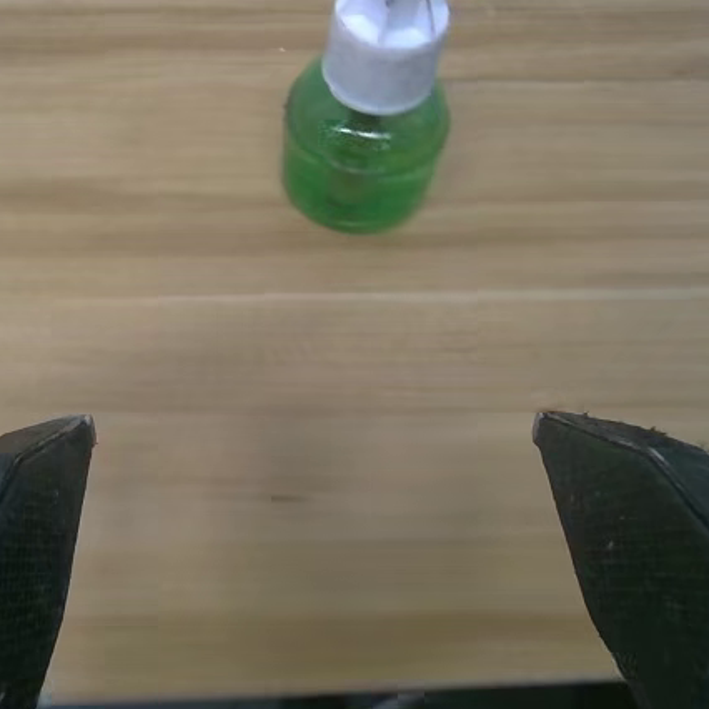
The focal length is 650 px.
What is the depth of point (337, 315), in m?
0.174
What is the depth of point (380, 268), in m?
0.182
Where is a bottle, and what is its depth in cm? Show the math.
Position in the image: (366, 120)
Endpoints: (285, 109), (446, 109)
Apparent span = 446 - 285 = 161 px
True span ≈ 4.1 cm
Distance from the camera = focal length * true span / apparent span = 650 * 4.1 / 161 = 16.6 cm
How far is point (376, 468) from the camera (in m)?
0.155
